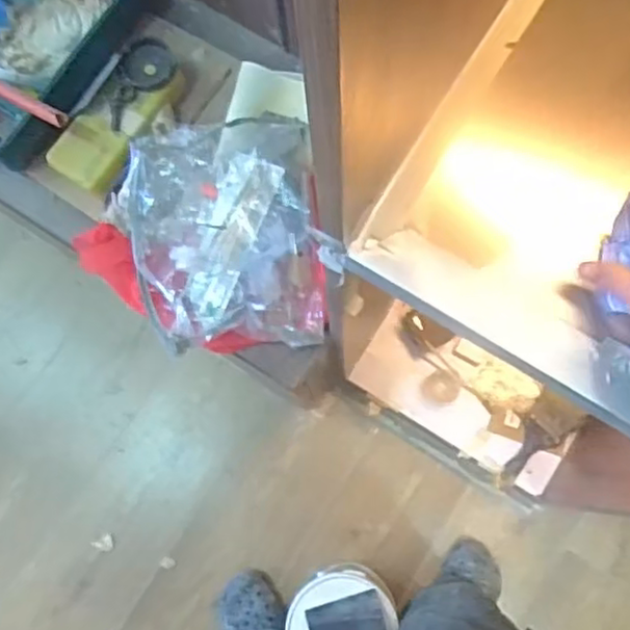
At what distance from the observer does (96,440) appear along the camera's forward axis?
4.749 feet

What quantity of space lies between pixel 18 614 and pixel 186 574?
341 millimetres

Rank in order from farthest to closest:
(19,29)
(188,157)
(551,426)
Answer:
(551,426) → (19,29) → (188,157)

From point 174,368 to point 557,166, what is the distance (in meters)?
1.016

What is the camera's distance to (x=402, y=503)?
1375 millimetres

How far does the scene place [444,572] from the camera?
1339 mm

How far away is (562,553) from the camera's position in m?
1.408

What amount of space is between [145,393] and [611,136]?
3.516ft

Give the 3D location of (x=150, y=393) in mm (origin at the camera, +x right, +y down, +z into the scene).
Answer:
(-329, 157, 1453)

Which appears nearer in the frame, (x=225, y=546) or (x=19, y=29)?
(x=19, y=29)

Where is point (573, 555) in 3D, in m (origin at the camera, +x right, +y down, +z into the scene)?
(0.500, 0.466, 1.403)

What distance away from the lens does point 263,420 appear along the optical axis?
1429 mm

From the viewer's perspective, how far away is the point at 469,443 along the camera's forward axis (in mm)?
1335

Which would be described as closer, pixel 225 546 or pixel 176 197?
pixel 176 197

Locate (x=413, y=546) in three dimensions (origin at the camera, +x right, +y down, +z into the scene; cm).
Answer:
(18.4, 43.4, 136.1)

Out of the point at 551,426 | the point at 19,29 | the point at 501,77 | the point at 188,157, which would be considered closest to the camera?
the point at 501,77

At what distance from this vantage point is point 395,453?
1.385 m

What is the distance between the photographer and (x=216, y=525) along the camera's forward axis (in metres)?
1.402

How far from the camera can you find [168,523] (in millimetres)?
1393

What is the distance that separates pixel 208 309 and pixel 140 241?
155 millimetres

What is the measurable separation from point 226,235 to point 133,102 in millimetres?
236

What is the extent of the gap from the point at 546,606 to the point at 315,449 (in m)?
0.540

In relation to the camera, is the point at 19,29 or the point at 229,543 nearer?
the point at 19,29
